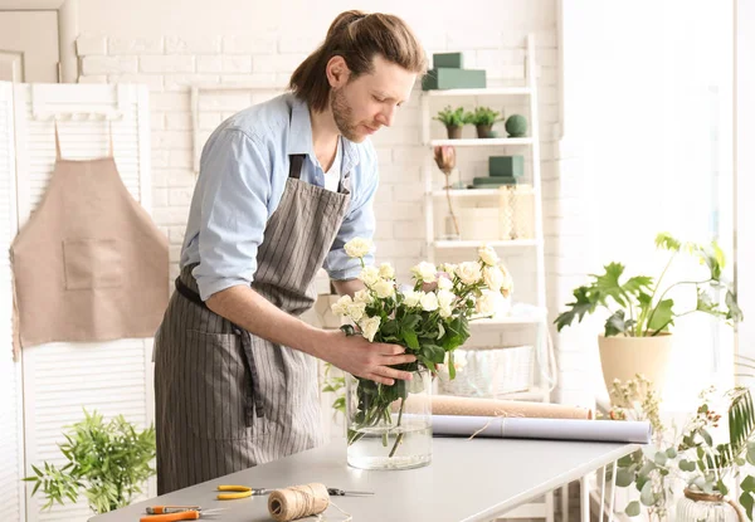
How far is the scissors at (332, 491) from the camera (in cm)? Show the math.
Edge pixels: (217, 492), (372, 492)
True size parallel to the image plane ~ 26.8 cm
Size in pixels = 372 - 217 = 155 px
Focal length ~ 1030 px
Depth = focal length * true size / size in pixels = 1030 * 26.8 / 155 = 178.1 cm
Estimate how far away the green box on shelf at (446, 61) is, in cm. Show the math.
Edge pixels: (432, 60), (463, 60)
True size parallel to the image plane ~ 14.0 cm
Size in pixels = 463 - 432 = 31 px
Depth = focal length * true size / size in pixels = 1030 * 14.0 / 31 = 465.2 cm
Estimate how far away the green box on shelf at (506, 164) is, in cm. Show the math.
Edge pixels: (488, 166), (523, 166)
True size parallel to the image plane ~ 16.2 cm
Size in pixels = 523 - 488 = 35 px
Depth = focal length * true size / size in pixels = 1030 * 16.2 / 35 = 476.7 cm
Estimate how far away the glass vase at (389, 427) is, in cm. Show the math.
Edge pixels: (414, 371), (414, 468)
True size parallel to the image plane ~ 18.2 cm
Size in pixels = 468 - 371 = 97 px
Depth = focal length * true size / size in pixels = 1030 * 18.2 / 97 = 193.3 cm
